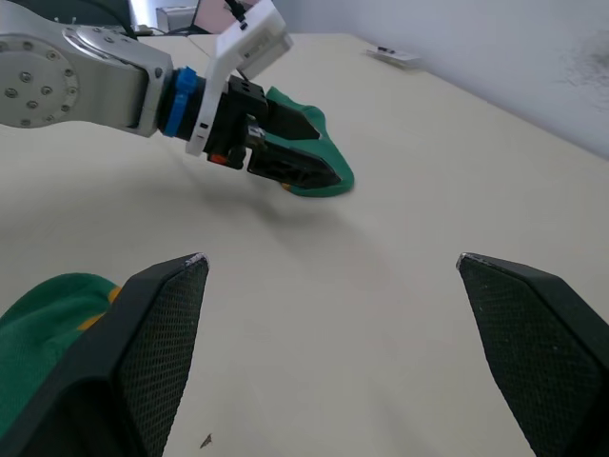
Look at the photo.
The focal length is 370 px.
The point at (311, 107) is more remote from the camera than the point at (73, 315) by 11 inches.
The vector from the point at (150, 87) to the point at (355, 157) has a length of 10 inches.
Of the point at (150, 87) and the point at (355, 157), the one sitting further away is the point at (355, 157).
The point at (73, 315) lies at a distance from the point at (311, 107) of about 15 inches.
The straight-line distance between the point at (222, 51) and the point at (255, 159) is 3 inches.
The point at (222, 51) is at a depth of 9 inches.
